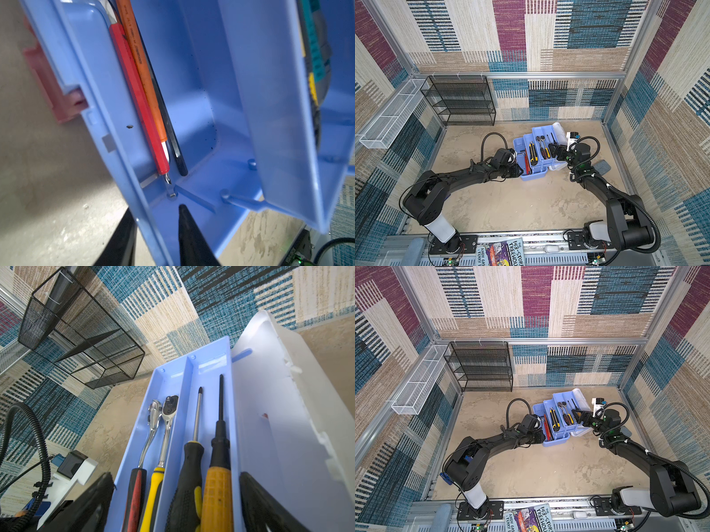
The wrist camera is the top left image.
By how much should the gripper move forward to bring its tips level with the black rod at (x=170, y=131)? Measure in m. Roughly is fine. approx. 0.07 m
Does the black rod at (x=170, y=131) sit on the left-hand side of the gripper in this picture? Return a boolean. false
